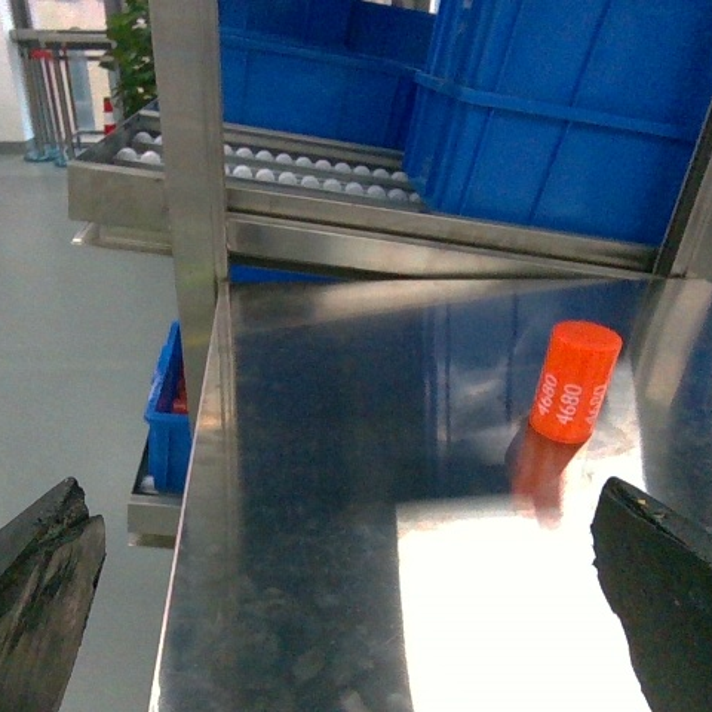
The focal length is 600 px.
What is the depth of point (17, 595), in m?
0.075
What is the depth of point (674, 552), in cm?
8.1
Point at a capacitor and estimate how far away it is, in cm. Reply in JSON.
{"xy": [574, 383], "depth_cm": 42.8}
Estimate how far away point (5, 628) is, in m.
0.073
